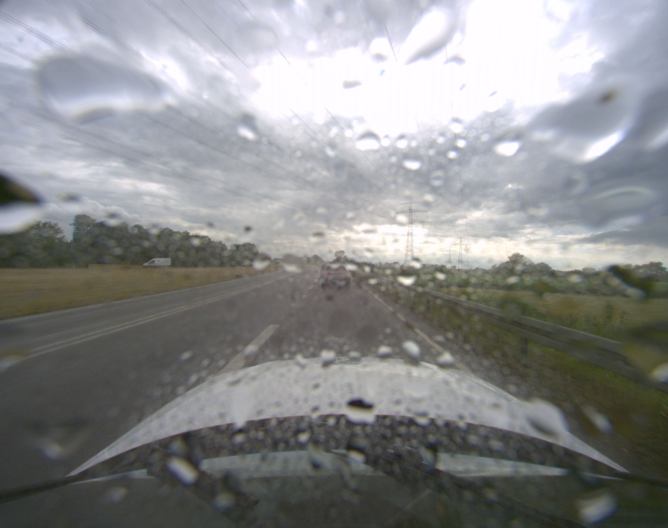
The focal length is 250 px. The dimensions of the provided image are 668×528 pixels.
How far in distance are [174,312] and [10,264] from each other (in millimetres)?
77104

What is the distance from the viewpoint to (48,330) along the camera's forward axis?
6178 millimetres

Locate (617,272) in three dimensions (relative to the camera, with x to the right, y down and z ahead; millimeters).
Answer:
(47286, 1657, 42343)

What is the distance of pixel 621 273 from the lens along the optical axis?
138ft

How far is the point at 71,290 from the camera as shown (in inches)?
608

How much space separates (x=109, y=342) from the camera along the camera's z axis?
16.8 feet

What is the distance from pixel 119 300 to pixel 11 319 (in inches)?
152

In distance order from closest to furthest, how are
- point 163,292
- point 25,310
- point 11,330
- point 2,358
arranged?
point 2,358
point 11,330
point 25,310
point 163,292

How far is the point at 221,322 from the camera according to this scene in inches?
265

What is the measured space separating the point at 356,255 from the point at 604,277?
5308 cm

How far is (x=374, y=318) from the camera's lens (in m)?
6.85

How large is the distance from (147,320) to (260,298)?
4.64 m

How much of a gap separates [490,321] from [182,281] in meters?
26.4

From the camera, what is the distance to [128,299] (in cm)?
1184

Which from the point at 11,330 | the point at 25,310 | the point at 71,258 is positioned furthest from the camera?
the point at 71,258

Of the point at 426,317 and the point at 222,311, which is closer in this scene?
the point at 426,317

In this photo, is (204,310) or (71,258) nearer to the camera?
(204,310)

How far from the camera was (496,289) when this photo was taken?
1568 inches

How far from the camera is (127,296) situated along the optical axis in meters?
13.4

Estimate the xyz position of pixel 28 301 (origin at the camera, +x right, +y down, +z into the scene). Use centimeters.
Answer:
(-1393, 172, 1122)

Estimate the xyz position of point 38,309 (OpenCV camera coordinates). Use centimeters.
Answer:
(-1164, 180, 970)

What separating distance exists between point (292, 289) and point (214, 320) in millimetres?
8167

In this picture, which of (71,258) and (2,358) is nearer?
(2,358)
